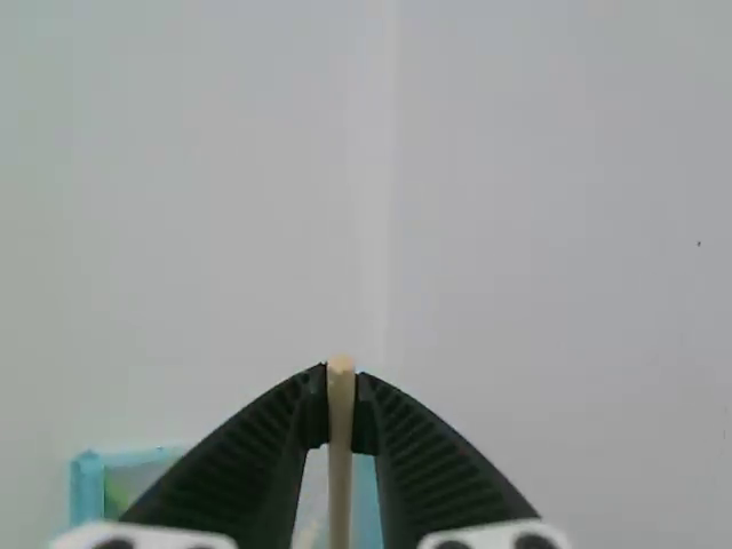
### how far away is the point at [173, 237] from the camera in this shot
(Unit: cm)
32.1 cm

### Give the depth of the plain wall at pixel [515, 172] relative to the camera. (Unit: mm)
397 mm

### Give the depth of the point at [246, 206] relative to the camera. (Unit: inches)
13.8 in

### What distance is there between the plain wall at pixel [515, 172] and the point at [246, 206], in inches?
8.0 in

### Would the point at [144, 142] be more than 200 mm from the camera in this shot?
Yes

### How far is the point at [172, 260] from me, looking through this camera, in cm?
31.9 cm

